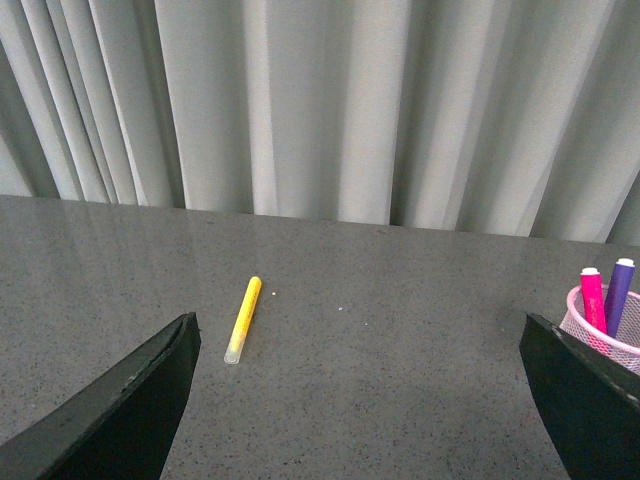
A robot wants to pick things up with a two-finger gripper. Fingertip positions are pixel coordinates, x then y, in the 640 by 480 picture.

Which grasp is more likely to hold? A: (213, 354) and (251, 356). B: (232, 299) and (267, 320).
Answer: B

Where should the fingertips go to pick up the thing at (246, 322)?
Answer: [[232, 315], [262, 317]]

